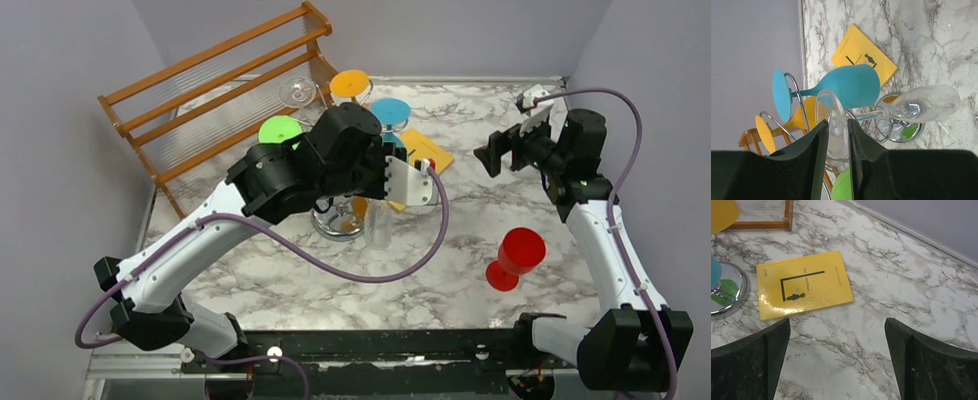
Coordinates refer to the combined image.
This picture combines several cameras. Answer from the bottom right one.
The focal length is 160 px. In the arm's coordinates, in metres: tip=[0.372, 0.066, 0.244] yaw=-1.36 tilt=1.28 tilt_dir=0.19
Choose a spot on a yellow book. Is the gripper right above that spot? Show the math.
Yellow book: pixel (804, 285)
Spot straight below the gripper: (834, 350)
Gap right in the image ≈ -0.074 m
Gap up in the image ≈ 0.148 m
Image right, in the arm's axes = (cos(yaw), sin(yaw)) = (cos(-1.36), sin(-1.36)) = (0.209, -0.978)
Image up, in the arm's axes = (-sin(yaw), cos(yaw)) = (0.978, 0.209)
Move = gap right × image right + gap up × image up = -0.074 × (0.209, -0.978) + 0.148 × (0.978, 0.209) = (0.129, 0.103) m
Target = tip + move = (0.372, 0.066) + (0.129, 0.103) = (0.501, 0.169) m
Length of the move = √(0.129² + 0.103²) = 0.165 m
Lined up (within 0.02 m)? 0.165 ≥ 0.02, so no
